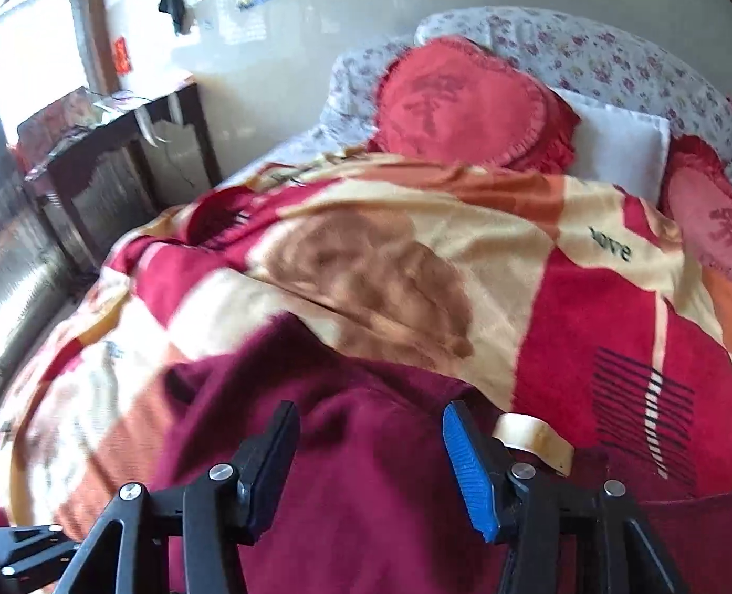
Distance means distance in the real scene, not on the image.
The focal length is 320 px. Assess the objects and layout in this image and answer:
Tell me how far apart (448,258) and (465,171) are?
15.7 cm

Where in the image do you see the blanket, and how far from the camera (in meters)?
(417, 247), 0.268 meters

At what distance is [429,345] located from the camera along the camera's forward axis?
215 millimetres

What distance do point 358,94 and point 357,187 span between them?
21.44 inches

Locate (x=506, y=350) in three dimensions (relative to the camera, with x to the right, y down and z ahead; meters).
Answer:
(0.105, 0.038, 0.222)

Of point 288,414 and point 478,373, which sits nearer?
point 288,414

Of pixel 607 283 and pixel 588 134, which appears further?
pixel 588 134

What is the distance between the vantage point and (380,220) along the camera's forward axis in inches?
10.67

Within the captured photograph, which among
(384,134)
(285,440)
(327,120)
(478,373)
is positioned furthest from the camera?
(327,120)

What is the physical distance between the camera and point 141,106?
1064 millimetres

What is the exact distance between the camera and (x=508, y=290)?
250 millimetres

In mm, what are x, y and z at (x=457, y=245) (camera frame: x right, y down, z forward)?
(77, -44, 266)

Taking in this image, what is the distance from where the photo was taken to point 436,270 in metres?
0.260

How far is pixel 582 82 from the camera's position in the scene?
453mm

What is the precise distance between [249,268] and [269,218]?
65 mm

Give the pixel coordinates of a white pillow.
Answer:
(622, 144)

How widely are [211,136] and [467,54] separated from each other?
1557 millimetres

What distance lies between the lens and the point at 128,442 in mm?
181

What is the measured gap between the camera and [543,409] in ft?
0.618
